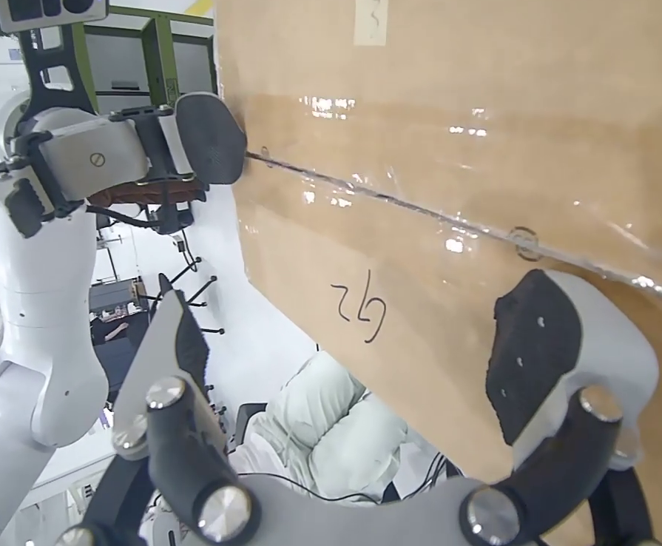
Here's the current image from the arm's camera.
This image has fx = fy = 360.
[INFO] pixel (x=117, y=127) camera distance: 0.235 m
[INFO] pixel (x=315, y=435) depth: 0.901 m
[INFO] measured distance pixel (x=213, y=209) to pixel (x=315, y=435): 2.271 m
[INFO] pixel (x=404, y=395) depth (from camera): 0.186 m
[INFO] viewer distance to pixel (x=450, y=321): 0.148 m
